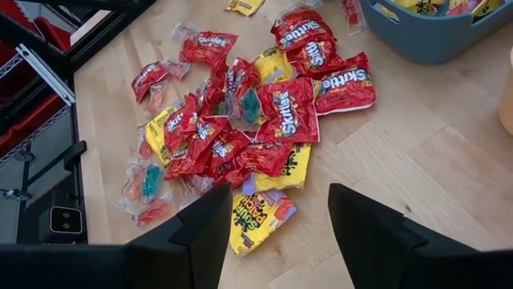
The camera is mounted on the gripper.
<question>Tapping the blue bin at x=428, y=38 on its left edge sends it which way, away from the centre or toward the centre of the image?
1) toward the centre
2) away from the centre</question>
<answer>2</answer>
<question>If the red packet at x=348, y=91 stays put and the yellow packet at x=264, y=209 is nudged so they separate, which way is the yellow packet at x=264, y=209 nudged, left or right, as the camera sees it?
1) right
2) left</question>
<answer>2</answer>
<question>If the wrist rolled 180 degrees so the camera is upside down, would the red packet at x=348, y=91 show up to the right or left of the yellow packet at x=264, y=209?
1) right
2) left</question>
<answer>2</answer>
